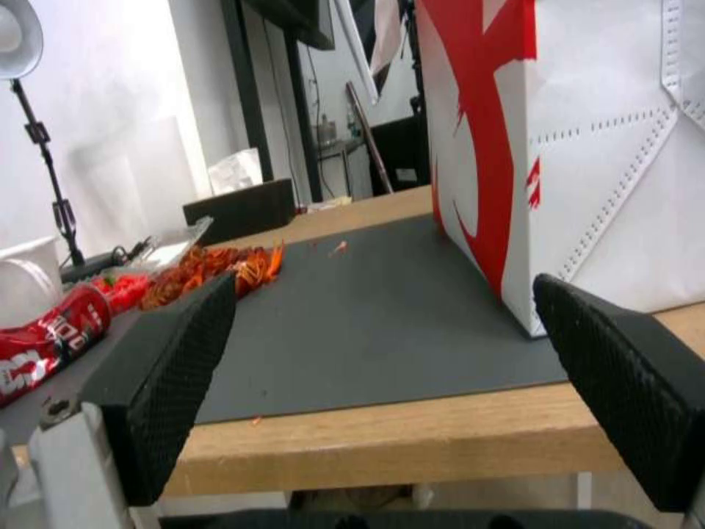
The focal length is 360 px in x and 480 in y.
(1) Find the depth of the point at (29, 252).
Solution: Around 0.530 meters.
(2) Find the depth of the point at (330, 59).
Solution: Around 2.522 meters.
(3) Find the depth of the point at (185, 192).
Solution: Around 0.858 meters.
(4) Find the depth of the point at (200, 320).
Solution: Around 0.095 meters.
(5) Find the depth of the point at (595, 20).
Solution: Around 0.188 meters.
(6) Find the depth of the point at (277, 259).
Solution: Around 0.496 meters.
